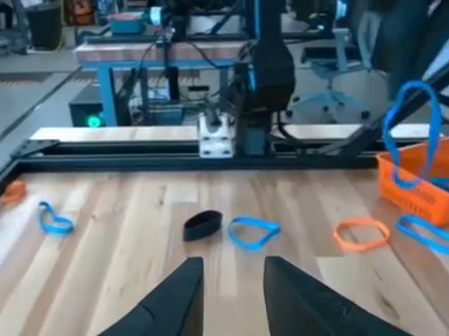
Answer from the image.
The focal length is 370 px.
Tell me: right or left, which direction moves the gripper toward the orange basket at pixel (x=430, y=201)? Right
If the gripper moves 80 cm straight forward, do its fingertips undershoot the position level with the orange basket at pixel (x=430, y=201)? No
